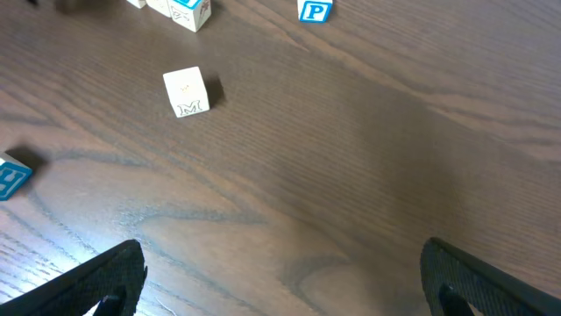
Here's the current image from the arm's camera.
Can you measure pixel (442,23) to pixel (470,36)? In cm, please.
My estimate is 3.8 centimeters.
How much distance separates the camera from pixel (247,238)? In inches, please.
9.4 inches, roughly.
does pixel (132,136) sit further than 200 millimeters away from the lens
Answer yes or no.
Yes
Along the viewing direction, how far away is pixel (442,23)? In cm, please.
Close to 34.3 centimeters.
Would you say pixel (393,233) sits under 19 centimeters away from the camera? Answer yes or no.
No
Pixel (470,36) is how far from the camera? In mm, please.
About 343 millimeters from the camera.
